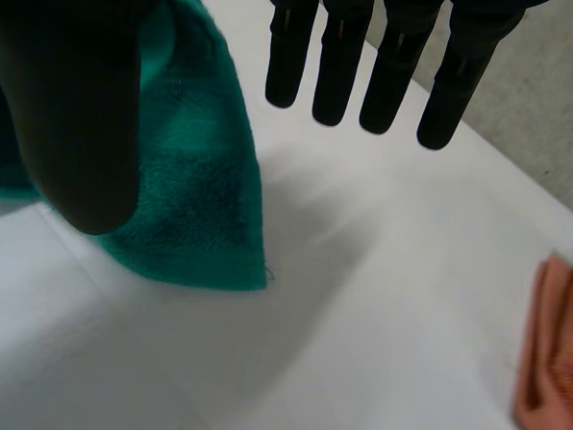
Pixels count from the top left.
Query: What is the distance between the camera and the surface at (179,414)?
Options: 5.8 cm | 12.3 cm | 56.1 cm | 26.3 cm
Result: 12.3 cm
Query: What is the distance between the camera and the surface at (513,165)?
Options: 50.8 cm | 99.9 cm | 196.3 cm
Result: 50.8 cm
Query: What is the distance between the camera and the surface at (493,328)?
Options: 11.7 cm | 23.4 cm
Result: 23.4 cm
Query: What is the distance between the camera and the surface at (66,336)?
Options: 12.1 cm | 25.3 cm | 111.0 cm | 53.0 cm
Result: 12.1 cm
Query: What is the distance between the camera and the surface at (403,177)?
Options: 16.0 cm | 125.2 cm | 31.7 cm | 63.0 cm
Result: 31.7 cm
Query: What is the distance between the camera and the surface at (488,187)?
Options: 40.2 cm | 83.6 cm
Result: 40.2 cm
